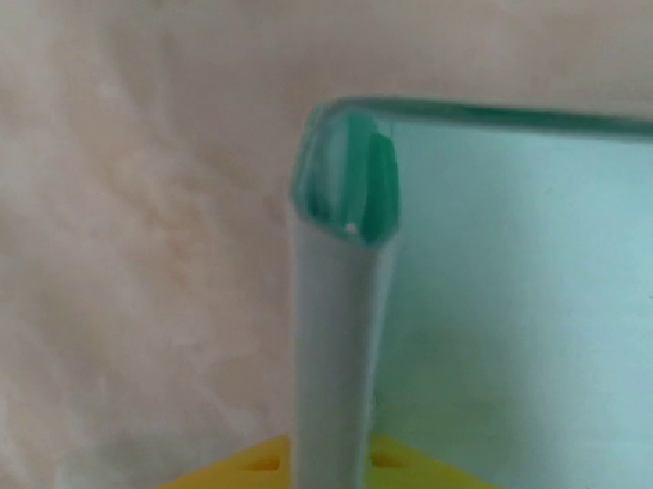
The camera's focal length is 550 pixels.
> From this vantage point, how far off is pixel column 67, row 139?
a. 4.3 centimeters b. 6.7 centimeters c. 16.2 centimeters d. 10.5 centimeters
c.
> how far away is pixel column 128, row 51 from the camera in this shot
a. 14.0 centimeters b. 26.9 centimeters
a.
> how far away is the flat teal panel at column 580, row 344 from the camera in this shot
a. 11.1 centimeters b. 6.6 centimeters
a.
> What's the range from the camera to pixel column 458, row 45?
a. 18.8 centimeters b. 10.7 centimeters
b.
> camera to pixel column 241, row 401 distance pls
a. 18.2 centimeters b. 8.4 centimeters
a.
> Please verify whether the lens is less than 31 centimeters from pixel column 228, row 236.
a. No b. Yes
b.
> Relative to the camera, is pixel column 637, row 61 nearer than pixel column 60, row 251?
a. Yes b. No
a.
